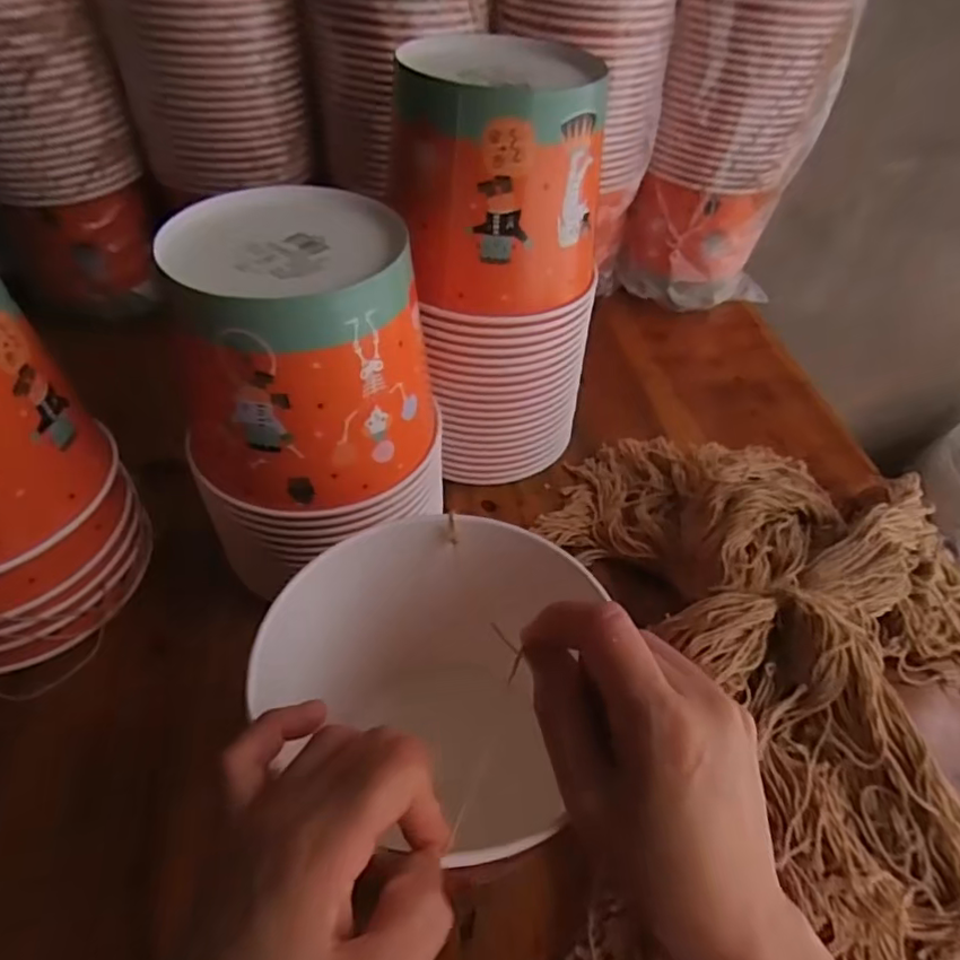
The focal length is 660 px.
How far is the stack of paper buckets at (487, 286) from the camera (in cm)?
49.8
